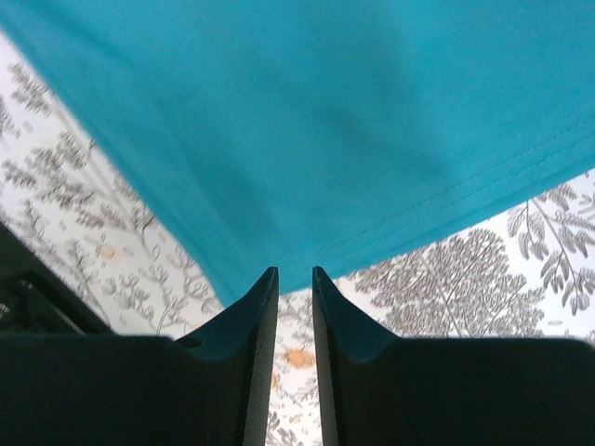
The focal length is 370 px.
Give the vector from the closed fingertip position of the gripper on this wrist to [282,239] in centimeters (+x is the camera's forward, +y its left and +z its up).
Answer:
(5.4, 0.7, 1.2)

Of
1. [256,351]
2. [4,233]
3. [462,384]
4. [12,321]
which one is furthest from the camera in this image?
[12,321]

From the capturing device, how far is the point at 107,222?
0.683 feet

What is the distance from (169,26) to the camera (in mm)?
153

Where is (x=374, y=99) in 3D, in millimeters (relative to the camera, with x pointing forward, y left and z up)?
(161, -34, 56)

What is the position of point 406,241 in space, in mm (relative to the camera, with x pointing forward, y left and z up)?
(197, -59, -8)

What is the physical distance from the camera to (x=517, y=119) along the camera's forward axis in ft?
0.52

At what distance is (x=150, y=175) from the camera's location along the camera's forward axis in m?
0.19

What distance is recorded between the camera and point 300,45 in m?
0.15

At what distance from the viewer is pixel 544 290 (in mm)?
206

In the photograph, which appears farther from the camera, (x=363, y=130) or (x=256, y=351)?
(x=363, y=130)

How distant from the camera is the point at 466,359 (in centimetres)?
3.3

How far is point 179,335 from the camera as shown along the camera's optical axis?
0.25m

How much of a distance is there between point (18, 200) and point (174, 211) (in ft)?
0.30

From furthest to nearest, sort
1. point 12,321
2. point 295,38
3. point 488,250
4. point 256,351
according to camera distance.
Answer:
point 12,321 → point 488,250 → point 295,38 → point 256,351

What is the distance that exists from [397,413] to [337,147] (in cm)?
14.6

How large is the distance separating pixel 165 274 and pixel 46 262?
0.256 feet

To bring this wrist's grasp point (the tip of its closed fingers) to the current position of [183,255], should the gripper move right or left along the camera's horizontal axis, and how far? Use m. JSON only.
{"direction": "left", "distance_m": 0.066}

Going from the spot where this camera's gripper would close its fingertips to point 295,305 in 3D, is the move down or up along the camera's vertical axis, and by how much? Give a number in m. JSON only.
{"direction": "down", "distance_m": 0.030}

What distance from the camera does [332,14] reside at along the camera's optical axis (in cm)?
14.6

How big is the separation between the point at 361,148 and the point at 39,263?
0.21m

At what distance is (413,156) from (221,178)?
9.5 cm

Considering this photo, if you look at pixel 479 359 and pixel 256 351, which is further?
pixel 256 351

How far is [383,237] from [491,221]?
5.5 centimetres

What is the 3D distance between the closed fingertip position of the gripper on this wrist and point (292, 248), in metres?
0.06

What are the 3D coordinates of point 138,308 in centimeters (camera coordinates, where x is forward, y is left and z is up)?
(24.2, 10.6, -5.4)

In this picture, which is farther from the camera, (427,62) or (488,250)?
(488,250)
